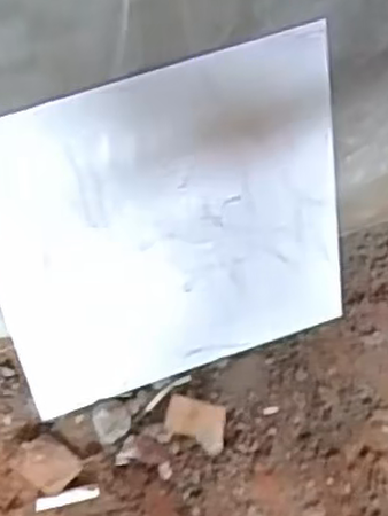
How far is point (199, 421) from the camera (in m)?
1.401
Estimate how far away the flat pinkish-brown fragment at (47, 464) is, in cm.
142.5
